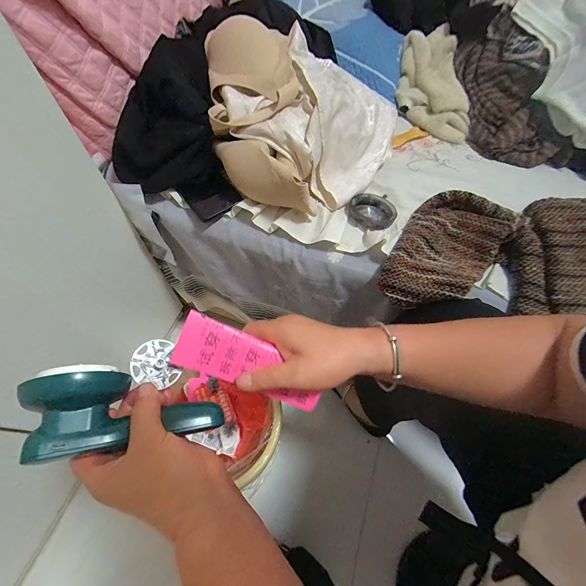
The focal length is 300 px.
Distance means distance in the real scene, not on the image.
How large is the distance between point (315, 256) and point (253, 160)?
0.164 meters

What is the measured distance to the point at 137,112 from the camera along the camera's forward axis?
1.552ft

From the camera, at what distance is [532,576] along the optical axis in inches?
8.58

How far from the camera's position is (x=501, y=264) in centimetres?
45.7

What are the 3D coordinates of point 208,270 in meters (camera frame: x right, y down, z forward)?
(-0.153, -0.041, 0.547)

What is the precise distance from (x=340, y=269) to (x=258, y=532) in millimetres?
331

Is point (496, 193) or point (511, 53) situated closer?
point (496, 193)

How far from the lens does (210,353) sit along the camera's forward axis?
0.900ft

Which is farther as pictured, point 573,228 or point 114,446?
point 573,228

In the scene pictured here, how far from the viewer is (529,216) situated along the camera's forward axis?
1.513 ft

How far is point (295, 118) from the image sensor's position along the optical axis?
17.60 inches

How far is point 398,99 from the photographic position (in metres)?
0.684

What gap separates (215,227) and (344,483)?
628mm

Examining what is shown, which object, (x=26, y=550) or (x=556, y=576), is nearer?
(x=556, y=576)

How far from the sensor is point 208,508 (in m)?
0.214

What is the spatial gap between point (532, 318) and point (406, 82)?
2.125 ft

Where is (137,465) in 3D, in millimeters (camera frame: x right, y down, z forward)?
(-111, 124, 215)

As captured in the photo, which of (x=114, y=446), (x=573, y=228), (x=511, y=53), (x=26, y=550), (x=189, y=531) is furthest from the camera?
(x=511, y=53)

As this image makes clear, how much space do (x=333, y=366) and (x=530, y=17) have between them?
1214 millimetres

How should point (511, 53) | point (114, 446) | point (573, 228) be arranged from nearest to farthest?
point (114, 446)
point (573, 228)
point (511, 53)

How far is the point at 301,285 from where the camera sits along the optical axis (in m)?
0.500

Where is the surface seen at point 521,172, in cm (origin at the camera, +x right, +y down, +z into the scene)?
(49.4, -26.1, 64.8)

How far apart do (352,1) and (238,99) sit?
580 millimetres
